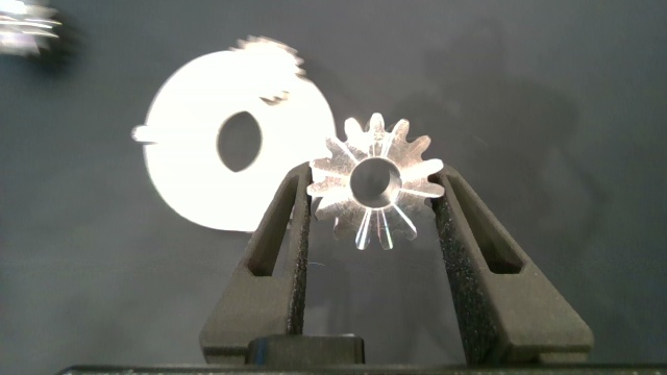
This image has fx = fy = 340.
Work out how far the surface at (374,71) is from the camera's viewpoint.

The depth is 261 mm.

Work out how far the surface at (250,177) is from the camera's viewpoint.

The depth is 258 mm.

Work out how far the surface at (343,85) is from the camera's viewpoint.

The depth is 263 mm.

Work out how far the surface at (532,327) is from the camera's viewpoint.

The depth is 64 mm.

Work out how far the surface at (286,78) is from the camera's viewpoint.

The depth is 230 mm.

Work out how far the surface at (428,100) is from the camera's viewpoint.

The depth is 258 mm.

